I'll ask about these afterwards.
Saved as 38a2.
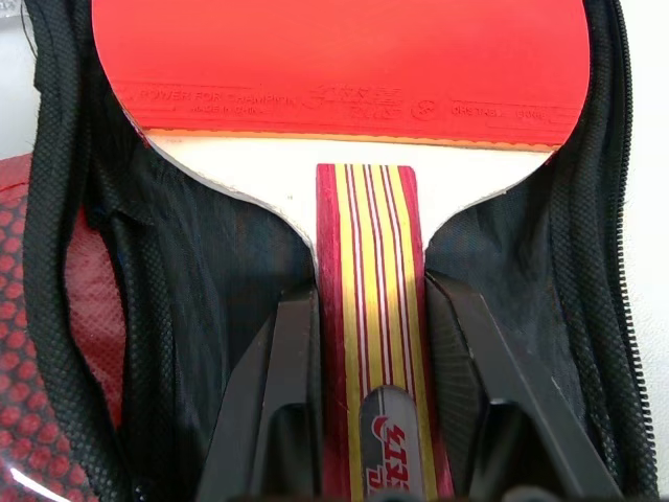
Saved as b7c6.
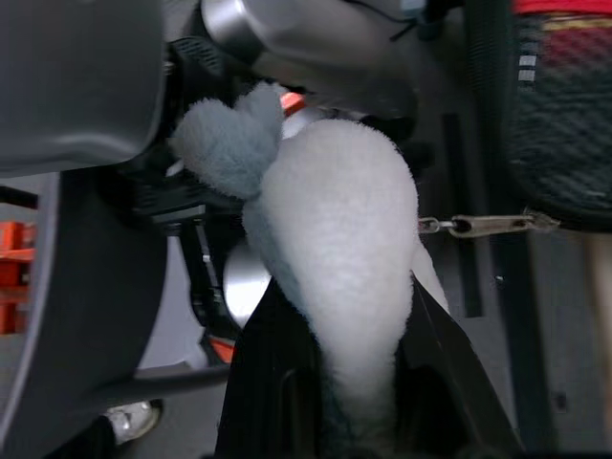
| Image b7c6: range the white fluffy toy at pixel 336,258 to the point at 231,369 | 0.026m. |
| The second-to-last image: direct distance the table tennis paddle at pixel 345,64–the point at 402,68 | 0.016m. |
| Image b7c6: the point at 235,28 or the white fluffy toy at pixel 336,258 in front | The white fluffy toy at pixel 336,258. |
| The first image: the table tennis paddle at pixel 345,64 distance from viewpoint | 0.110m. |
